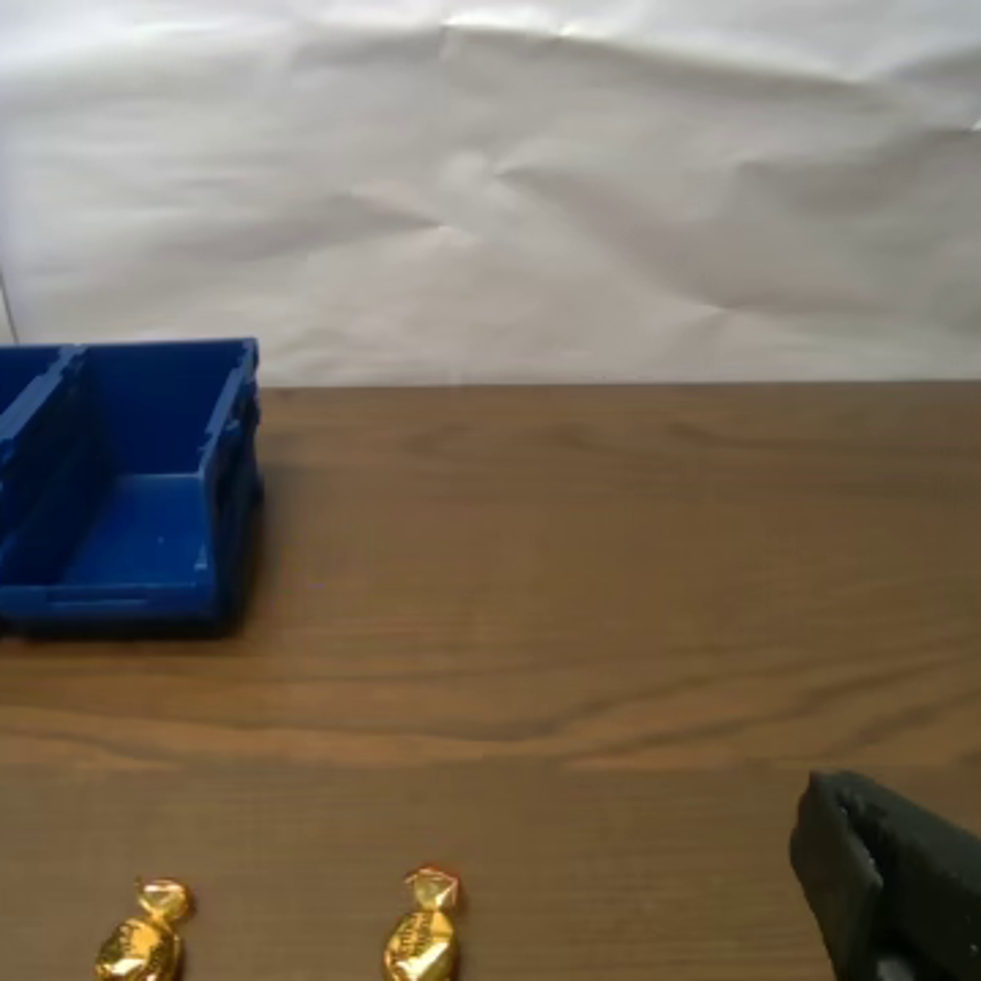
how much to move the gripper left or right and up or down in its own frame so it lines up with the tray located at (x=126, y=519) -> Left 0.15 m, then down 0.16 m
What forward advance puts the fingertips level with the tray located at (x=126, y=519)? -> About 0.34 m
